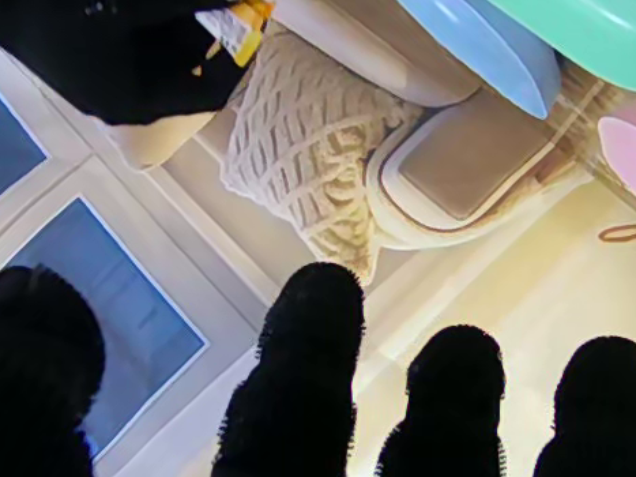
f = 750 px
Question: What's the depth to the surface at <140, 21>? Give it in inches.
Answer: 13.8 inches.

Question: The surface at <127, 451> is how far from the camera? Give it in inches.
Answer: 25.6 inches.

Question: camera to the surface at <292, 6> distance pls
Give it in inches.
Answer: 28.9 inches.

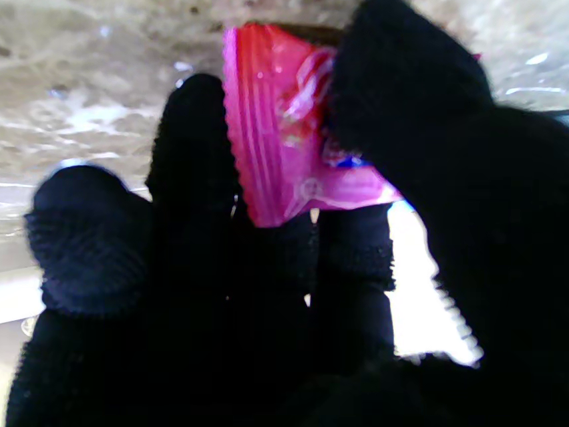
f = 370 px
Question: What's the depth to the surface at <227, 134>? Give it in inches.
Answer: 3.4 inches.

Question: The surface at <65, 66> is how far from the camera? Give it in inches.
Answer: 2.9 inches.

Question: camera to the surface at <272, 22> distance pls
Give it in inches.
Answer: 3.0 inches.

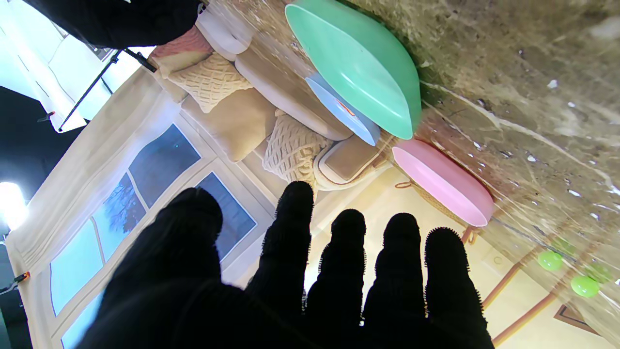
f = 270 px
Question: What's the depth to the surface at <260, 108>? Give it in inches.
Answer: 31.9 inches.

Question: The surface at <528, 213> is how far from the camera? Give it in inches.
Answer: 9.1 inches.

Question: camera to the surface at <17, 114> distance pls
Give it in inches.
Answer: 100.1 inches.

